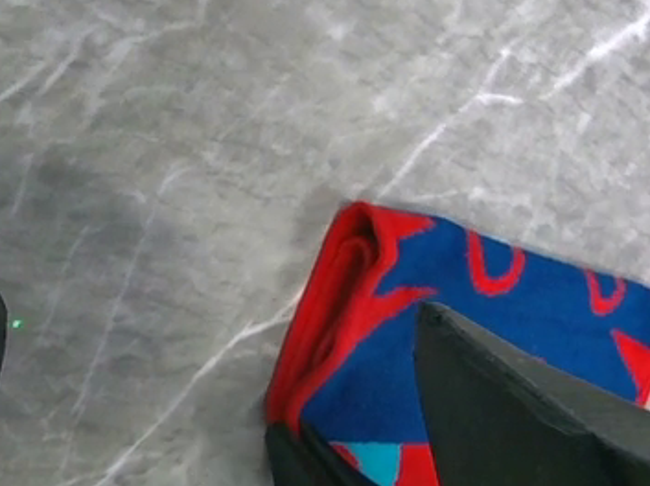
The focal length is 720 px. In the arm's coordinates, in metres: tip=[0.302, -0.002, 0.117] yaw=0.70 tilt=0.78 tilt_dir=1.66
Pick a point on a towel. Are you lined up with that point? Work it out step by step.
Towel: at (608, 330)
Going straight down, the gripper lands at: (58, 205)
Gap right in the picture ≈ 0.300 m
Gap up in the picture ≈ -0.101 m
Picture right, in the arm's axes = (cos(yaw), sin(yaw)) = (cos(0.70), sin(0.70)) = (0.765, 0.644)
Picture up, in the arm's axes = (-sin(yaw), cos(yaw)) = (-0.644, 0.765)
Move = gap right × picture right + gap up × picture up = 0.300 × (0.765, 0.644) + (-0.101) × (-0.644, 0.765) = (0.295, 0.116) m
New position = tip + move = (0.302, -0.002) + (0.295, 0.116) = (0.597, 0.114) m
Distance to move = √(0.295² + 0.116²) = 0.317 m
Lined up (within 0.02 m)? 0.317 ≥ 0.02, so no
